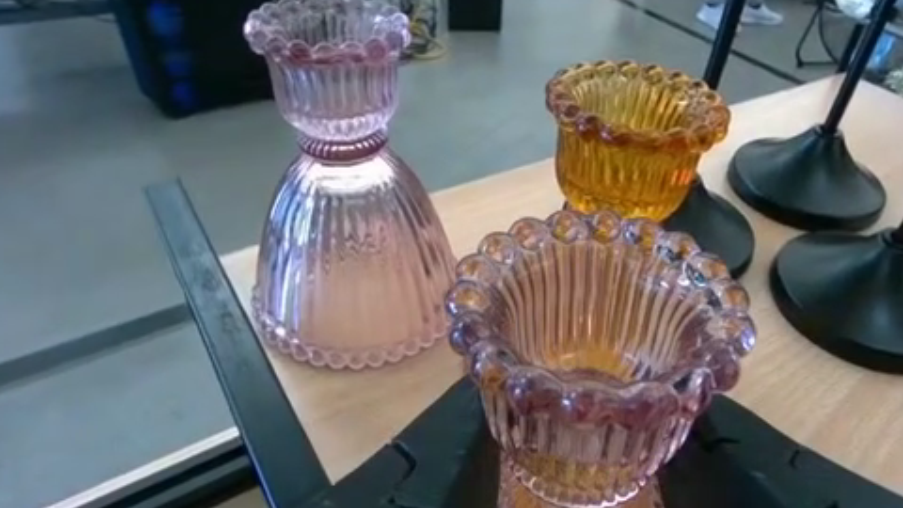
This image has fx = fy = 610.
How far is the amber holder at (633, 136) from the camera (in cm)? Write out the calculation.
Real span ≈ 3.2 cm
Edges: (557, 128), (708, 150)
Span in the image = √((708 - 557)² + (150 - 128)²) = 153 px
Depth = focal length × real span / span in the image = 610 × 3.2 / 153 = 12.8 cm
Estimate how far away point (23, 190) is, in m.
1.84
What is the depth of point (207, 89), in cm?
223.8
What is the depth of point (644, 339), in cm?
9.5
